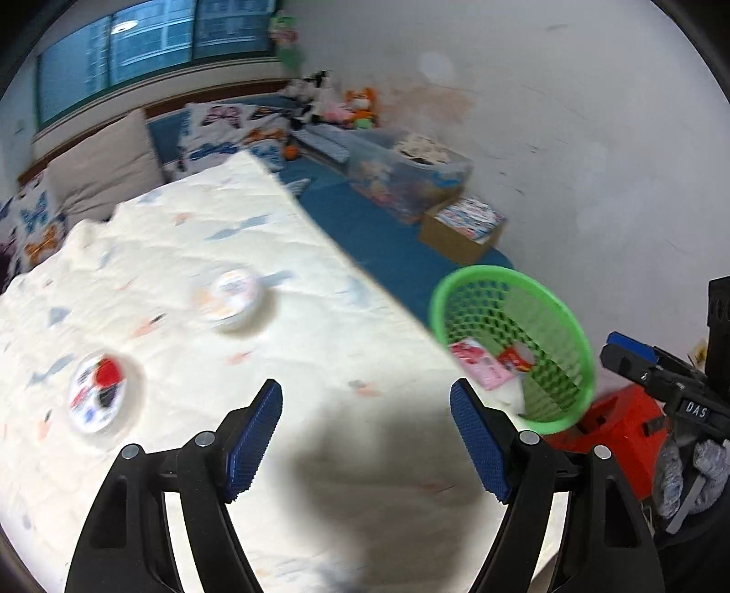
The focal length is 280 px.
Weighing the cream quilt at (x=183, y=283) against the surface at (x=595, y=407) for camera distance, the nearer is the cream quilt at (x=183, y=283).
Weighing the surface at (x=334, y=527) against the surface at (x=398, y=164) for camera distance, the nearer is the surface at (x=334, y=527).
Weighing the surface at (x=500, y=136) against the surface at (x=327, y=400) for camera distance, the nearer is the surface at (x=327, y=400).
Weighing the surface at (x=247, y=469) against the surface at (x=189, y=169) for camera distance, the nearer is the surface at (x=247, y=469).
The distance from the surface at (x=398, y=164) to the cream quilt at (x=183, y=283) is 780mm.
